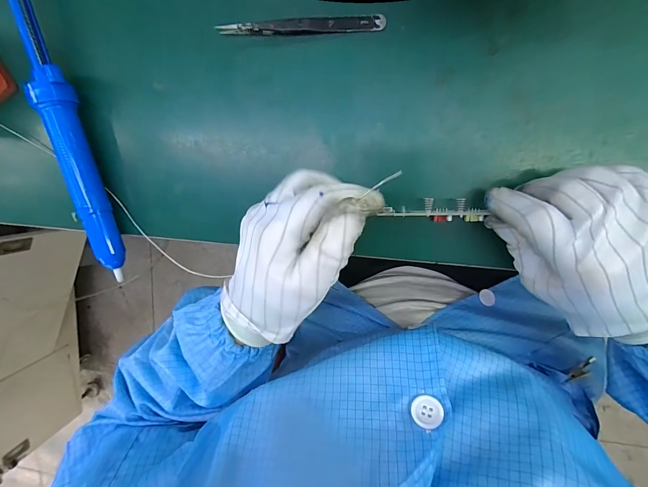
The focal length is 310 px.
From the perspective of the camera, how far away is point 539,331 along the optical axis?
14.21 inches

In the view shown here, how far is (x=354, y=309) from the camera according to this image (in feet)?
1.247

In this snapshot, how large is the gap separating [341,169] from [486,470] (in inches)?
8.70

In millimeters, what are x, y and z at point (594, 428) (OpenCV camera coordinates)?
(291, 199, 337)

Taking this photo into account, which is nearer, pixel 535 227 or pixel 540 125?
pixel 535 227

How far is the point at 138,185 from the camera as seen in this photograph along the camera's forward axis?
0.977ft

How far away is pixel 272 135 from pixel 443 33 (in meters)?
0.153

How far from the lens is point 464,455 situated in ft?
0.624

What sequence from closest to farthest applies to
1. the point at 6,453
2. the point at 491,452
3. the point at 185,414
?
the point at 491,452
the point at 185,414
the point at 6,453

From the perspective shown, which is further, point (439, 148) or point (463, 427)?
point (439, 148)

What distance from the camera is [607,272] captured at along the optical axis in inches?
6.95

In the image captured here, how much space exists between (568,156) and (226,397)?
0.323 meters

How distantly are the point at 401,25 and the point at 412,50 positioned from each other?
0.020m

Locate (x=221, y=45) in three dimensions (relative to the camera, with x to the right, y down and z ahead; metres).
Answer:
(-0.085, -0.165, 0.260)

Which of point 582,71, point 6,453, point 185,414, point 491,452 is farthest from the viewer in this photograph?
point 6,453

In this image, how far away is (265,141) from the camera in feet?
0.890

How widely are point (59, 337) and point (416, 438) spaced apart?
1.306 m

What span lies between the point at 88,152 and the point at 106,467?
258mm

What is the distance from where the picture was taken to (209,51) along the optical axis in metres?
0.264

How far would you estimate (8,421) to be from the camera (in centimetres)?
97.2

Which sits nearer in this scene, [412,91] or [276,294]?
[276,294]

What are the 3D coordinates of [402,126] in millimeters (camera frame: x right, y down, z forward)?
(63, -94, 251)

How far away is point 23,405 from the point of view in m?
1.017
